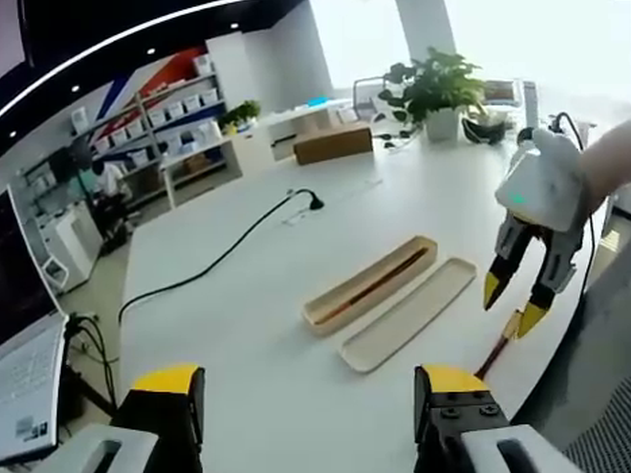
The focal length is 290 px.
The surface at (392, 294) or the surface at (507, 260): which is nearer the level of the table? the surface at (392, 294)
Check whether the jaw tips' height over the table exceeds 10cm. yep
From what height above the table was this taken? approx. 29.6cm
